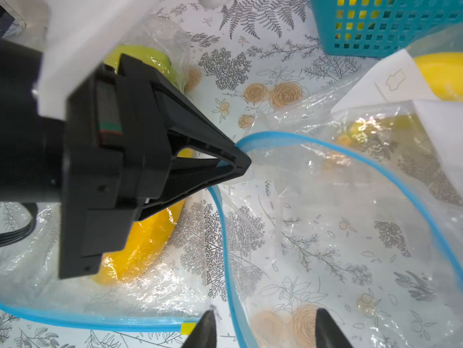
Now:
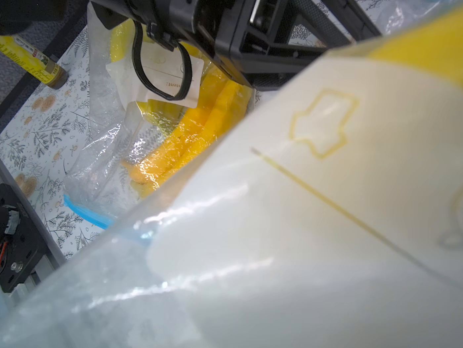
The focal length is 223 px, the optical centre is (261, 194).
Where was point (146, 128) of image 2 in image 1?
hidden
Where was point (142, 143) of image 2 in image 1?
hidden
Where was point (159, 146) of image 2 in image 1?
hidden
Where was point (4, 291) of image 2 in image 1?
out of view
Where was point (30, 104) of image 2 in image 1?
out of view
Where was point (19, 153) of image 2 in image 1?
out of view
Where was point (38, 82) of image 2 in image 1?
out of view
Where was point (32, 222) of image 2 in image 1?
out of view
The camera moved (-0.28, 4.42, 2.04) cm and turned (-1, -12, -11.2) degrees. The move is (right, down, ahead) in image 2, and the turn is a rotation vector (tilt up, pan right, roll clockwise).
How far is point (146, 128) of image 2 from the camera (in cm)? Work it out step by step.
Same point in image 1: hidden, so can't triangulate
Estimated depth ≈ 25.6 cm
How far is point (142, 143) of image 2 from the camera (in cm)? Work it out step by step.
Same point in image 1: hidden, so can't triangulate
Estimated depth ≈ 25.6 cm
